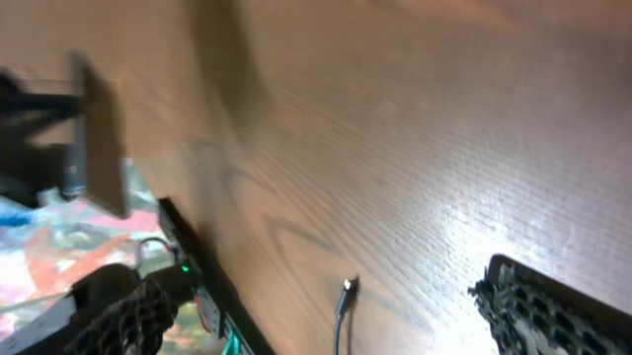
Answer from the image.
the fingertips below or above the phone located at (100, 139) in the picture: Below.
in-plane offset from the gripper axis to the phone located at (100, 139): Left by 232 mm; down by 36 mm.
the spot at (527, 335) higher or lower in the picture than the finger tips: Lower.
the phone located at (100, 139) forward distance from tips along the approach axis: 256 mm.
